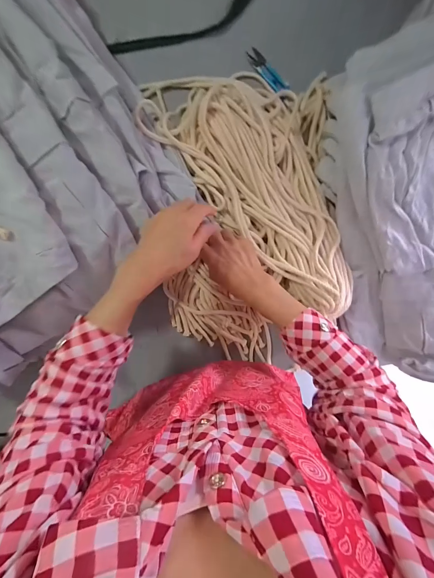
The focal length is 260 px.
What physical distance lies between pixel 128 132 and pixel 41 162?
0.122 meters

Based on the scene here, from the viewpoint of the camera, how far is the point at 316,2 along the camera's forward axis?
0.505 m

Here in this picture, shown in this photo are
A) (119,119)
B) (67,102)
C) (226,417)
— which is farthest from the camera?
(119,119)

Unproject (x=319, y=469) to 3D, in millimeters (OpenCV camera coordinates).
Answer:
(73, 128, 187)

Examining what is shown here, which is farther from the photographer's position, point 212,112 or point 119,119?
point 212,112

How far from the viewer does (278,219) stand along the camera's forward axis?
1.322 feet

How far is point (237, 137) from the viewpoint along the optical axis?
1.257 feet

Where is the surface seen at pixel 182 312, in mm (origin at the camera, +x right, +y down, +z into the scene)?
(-62, 42, 467)

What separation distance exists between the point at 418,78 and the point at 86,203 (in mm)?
427

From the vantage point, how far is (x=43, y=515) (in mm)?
180

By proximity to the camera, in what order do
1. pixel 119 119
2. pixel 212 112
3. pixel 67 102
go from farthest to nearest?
pixel 212 112 > pixel 119 119 > pixel 67 102

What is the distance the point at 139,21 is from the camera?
464 mm

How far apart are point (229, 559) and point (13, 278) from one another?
1.130ft

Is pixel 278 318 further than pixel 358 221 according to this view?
No

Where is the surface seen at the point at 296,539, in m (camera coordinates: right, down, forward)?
(0.039, 0.123, 0.128)

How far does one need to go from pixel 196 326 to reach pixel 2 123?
364mm

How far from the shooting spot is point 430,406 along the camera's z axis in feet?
5.252

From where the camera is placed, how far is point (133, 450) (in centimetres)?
23.7

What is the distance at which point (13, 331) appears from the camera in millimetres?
358

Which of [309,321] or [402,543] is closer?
[402,543]

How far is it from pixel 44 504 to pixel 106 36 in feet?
2.064

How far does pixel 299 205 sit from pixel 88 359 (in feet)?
1.181

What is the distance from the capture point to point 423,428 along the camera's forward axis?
161.5cm
